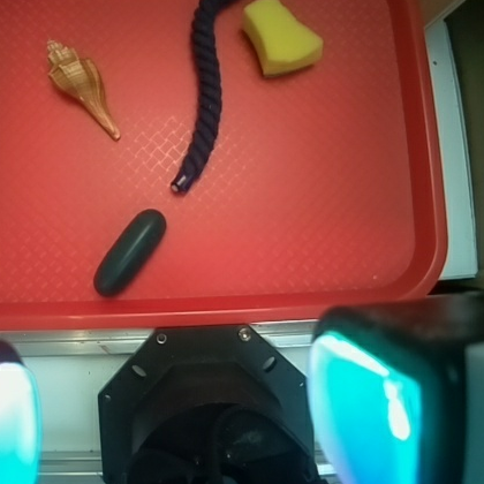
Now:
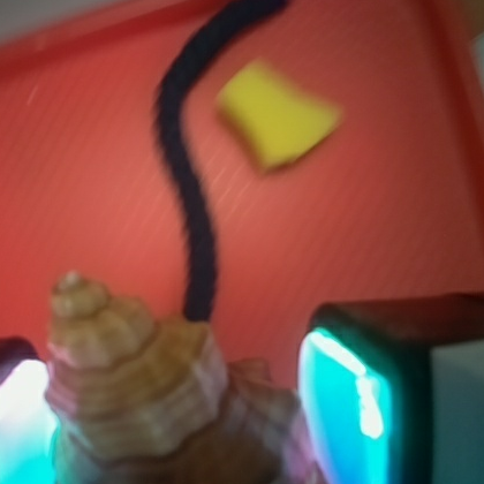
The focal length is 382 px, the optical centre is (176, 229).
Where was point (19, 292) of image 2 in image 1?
[52, 124]
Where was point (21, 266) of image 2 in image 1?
[60, 105]
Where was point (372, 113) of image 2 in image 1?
[343, 59]
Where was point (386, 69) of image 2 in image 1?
[358, 34]
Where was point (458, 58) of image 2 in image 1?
[408, 34]
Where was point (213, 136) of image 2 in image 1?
[230, 46]
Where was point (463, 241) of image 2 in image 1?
[392, 161]
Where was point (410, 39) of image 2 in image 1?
[378, 19]
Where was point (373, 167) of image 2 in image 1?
[338, 95]
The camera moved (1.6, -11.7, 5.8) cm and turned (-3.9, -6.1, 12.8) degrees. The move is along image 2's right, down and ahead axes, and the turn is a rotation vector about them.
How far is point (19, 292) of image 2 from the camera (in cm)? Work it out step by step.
In image 1: (52, 124)
Lens distortion: small
With the camera's turn undone = (52, 124) rotated by (3.9, 6.1, -12.8) degrees = (71, 125)
Parallax in y = 125 - 292 = -167 px
Pixels from centre = 125 - 229 = -104 px
Depth = (focal length × move down - pixels from centre × move ahead) / parallax = (382 × (-11.7) - (-104) × 5.8) / (-167) = (-4469.4 - (-603.2)) / (-167) = -3866.2 / (-167) = 23.2 cm
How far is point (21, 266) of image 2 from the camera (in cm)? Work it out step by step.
In image 1: (60, 105)
Lens distortion: small
With the camera's turn undone = (60, 105) rotated by (3.9, 6.1, -12.8) degrees = (74, 104)
Parallax in y = 104 - 266 = -162 px
Pixels from centre = 104 - 229 = -125 px
Depth = (focal length × move down - pixels from centre × move ahead) / parallax = (382 × (-11.7) - (-125) × 5.8) / (-162) = (-4469.4 - (-725)) / (-162) = -3744.4 / (-162) = 23.1 cm
